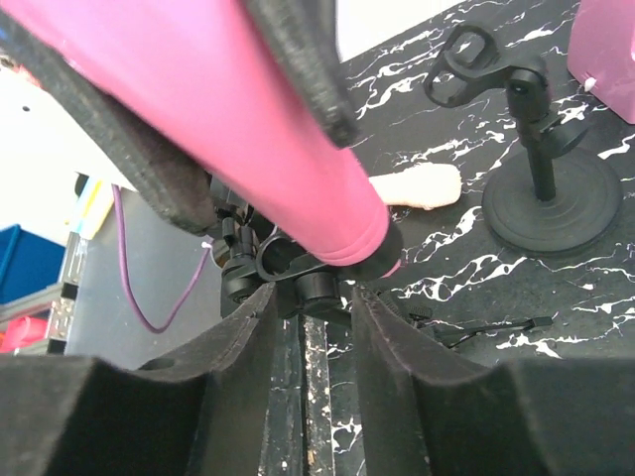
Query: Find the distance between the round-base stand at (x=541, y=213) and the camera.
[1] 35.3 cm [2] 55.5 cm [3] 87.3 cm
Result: 1
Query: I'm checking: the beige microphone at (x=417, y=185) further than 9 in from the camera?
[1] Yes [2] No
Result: 1
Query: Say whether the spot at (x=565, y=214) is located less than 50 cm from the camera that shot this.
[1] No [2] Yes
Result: 2
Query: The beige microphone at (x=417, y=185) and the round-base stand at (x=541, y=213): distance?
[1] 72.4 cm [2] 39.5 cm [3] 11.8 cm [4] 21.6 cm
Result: 3
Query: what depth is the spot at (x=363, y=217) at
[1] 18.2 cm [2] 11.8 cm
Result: 2
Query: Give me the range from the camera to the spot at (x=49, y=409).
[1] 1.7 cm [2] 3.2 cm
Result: 2
